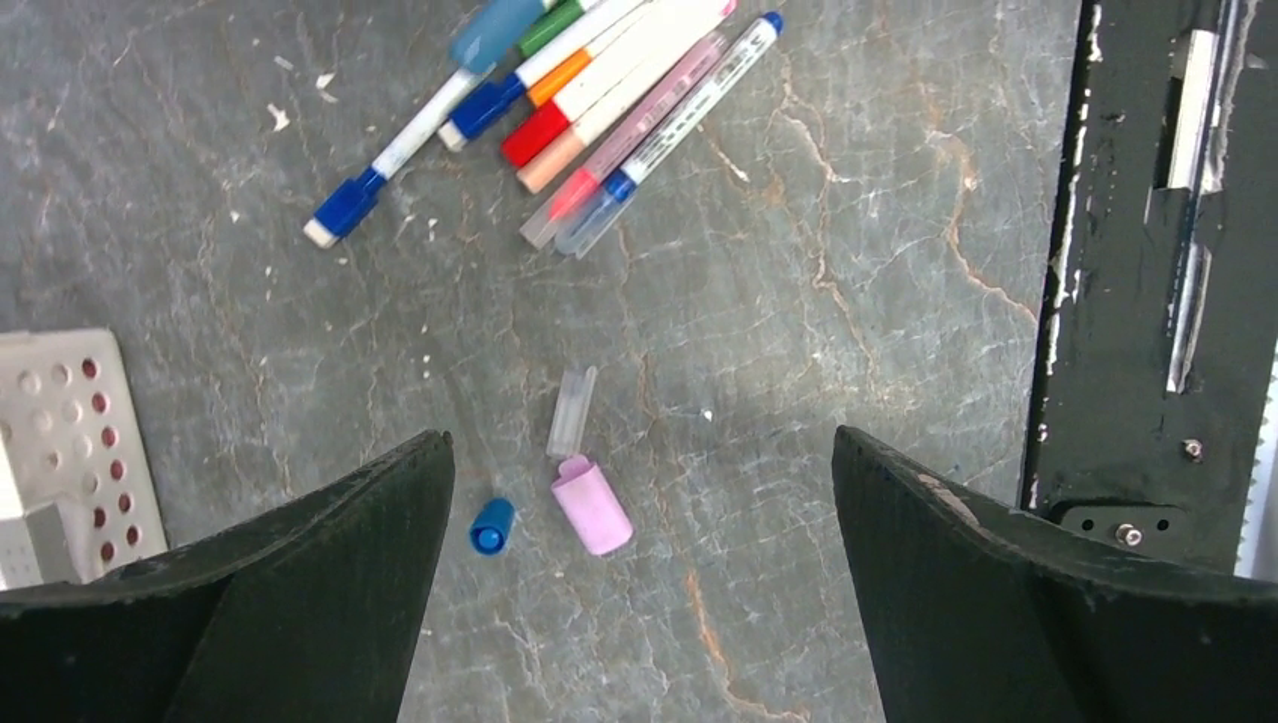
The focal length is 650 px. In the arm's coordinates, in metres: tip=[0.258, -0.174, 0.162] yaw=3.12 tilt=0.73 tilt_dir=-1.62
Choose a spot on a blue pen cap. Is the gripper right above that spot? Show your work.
Blue pen cap: at (476, 41)
Going straight down, the gripper lands at: (634, 352)
Gap right in the image ≈ -0.046 m
Gap up in the image ≈ 0.106 m
Image right, in the arm's axes = (cos(yaw), sin(yaw)) = (cos(3.12), sin(3.12)) = (-1.000, 0.022)
Image up, in the arm's axes = (-sin(yaw), cos(yaw)) = (-0.022, -1.000)
Move = gap right × image right + gap up × image up = -0.046 × (-1.000, 0.022) + 0.106 × (-0.022, -1.000) = (0.044, -0.107) m
Target = tip + move = (0.258, -0.174) + (0.044, -0.107) = (0.302, -0.281) m
Length of the move = √(0.044² + (-0.107)²) = 0.116 m
Lined up (within 0.02 m)? 0.116 ≥ 0.02, so no
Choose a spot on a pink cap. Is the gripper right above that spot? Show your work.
Pink cap: at (583, 493)
Going straight down, the gripper lands at: (634, 352)
Gap right in the image ≈ -0.024 m
Gap up in the image ≈ -0.061 m
Image right, in the arm's axes = (cos(yaw), sin(yaw)) = (cos(3.12), sin(3.12)) = (-1.000, 0.022)
Image up, in the arm's axes = (-sin(yaw), cos(yaw)) = (-0.022, -1.000)
Move = gap right × image right + gap up × image up = -0.024 × (-1.000, 0.022) + (-0.061) × (-0.022, -1.000) = (0.025, 0.060) m
Target = tip + move = (0.258, -0.174) + (0.025, 0.060) = (0.283, -0.114) m
Length of the move = √(0.025² + 0.060²) = 0.065 m
Lined up (within 0.02 m)? 0.065 ≥ 0.02, so no
